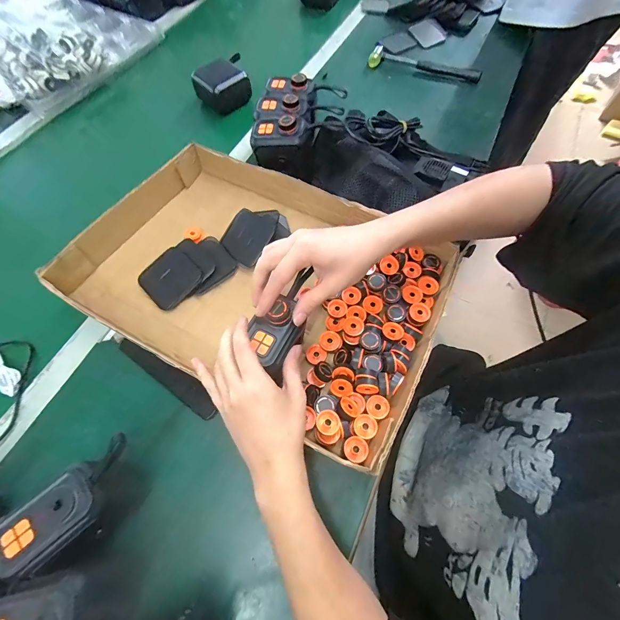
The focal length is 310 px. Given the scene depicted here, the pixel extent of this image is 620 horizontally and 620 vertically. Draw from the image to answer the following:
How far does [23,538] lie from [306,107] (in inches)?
23.53

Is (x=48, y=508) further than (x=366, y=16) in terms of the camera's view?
No

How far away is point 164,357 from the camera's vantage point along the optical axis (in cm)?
39.3

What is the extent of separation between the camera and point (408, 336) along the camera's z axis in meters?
0.382

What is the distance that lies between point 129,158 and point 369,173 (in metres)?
0.652

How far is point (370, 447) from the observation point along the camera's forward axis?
1.092 ft

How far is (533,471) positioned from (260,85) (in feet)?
5.153

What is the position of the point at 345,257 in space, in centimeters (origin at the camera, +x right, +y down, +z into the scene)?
(3.4, -5.0, 29.3)

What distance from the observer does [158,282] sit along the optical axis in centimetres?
43.1

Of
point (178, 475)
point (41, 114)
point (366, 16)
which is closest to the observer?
point (178, 475)

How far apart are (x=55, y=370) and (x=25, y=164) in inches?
22.44

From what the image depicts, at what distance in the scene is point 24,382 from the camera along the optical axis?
397 mm

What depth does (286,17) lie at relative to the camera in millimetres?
1154

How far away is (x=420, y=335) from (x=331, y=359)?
11.5 cm

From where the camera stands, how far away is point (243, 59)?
49.05 inches

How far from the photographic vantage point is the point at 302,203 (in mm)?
491

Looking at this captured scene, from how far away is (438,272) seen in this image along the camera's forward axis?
1.415ft

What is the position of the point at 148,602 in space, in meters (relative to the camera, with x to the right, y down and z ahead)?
(-0.135, 0.245, 0.260)

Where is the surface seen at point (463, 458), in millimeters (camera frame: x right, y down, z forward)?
(169, 164, 341)

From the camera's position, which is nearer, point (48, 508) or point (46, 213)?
point (48, 508)

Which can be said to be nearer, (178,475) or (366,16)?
(178,475)

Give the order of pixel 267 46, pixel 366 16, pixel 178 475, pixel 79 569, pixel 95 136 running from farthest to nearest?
pixel 267 46 > pixel 366 16 > pixel 95 136 > pixel 178 475 > pixel 79 569

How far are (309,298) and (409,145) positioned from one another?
1.206ft
